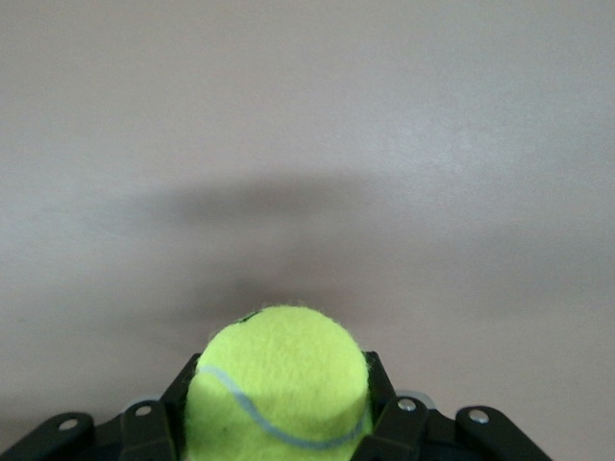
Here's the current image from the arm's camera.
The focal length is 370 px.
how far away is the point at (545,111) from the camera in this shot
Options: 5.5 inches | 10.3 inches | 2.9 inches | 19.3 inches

10.3 inches

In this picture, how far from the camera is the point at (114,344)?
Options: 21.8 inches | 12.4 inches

12.4 inches

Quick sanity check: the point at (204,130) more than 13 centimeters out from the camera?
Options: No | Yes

Yes

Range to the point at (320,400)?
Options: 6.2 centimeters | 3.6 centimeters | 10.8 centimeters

10.8 centimeters

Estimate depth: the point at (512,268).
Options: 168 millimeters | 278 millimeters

278 millimeters

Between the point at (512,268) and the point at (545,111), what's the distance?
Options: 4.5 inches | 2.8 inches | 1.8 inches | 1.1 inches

4.5 inches

